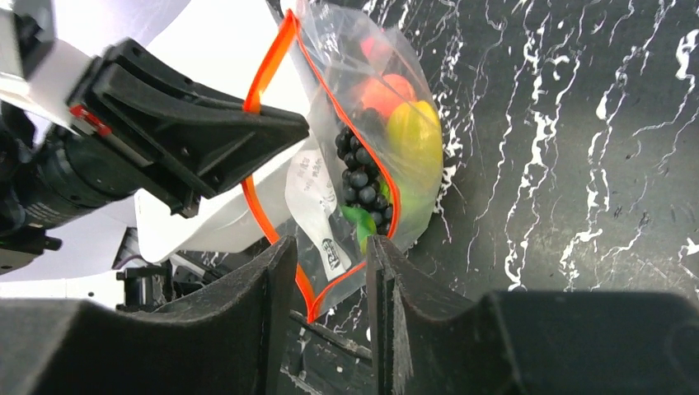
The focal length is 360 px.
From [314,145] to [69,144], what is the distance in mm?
155

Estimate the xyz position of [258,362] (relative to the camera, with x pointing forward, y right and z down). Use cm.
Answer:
(8.3, -2.1, 3.8)

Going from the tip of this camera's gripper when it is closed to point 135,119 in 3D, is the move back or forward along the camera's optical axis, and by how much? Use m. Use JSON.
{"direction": "forward", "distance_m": 0.048}

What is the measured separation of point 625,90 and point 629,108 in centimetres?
2.1

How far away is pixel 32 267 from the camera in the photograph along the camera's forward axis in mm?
658

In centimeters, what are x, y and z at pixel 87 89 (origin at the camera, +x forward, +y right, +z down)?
(18.5, -13.7, -5.9)

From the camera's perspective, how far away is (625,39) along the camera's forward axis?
381mm

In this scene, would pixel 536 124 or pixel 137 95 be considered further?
pixel 536 124

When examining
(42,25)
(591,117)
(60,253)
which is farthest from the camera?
(60,253)

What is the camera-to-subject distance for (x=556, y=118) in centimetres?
39.6

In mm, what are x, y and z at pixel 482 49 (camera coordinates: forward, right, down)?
(464, 173, -198)

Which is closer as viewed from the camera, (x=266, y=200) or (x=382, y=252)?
(x=382, y=252)

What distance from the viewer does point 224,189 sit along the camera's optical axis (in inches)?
9.81

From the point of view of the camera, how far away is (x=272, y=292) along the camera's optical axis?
98mm

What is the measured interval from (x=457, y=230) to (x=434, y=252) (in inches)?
1.49

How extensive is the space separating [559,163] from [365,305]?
27.9 centimetres

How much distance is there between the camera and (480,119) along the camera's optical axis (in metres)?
0.441

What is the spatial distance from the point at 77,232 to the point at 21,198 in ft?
1.921

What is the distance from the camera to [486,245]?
1.312 ft

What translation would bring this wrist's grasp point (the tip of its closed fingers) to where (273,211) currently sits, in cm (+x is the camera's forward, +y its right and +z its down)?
(33.3, -9.5, -0.4)

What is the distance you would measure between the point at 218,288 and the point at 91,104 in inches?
6.03

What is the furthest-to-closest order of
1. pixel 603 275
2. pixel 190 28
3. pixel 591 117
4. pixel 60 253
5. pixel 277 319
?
pixel 60 253 → pixel 190 28 → pixel 591 117 → pixel 603 275 → pixel 277 319

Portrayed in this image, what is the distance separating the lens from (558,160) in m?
0.384

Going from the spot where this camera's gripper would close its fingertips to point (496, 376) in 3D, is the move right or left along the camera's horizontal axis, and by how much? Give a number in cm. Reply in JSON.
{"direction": "right", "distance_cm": 2.4}

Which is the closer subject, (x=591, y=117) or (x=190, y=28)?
(x=591, y=117)

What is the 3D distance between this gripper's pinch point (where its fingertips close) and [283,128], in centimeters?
11.6

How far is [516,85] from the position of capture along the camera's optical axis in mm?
429
